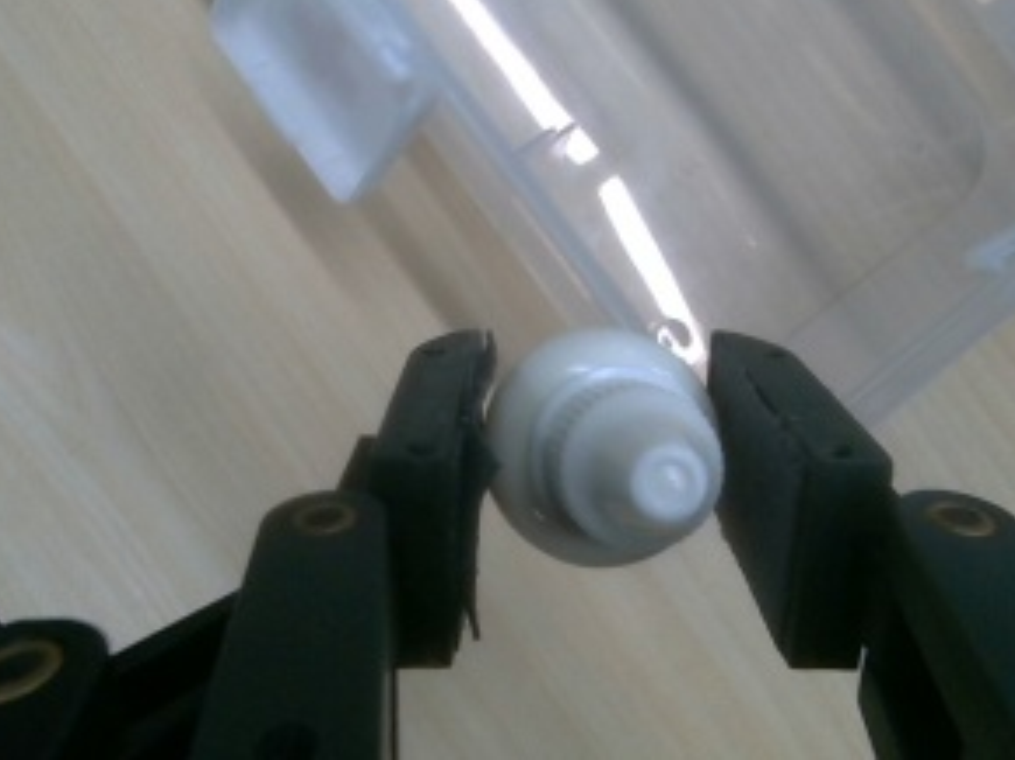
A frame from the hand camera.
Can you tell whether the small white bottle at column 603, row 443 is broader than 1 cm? yes
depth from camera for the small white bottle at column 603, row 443 Maybe 7.8 cm.
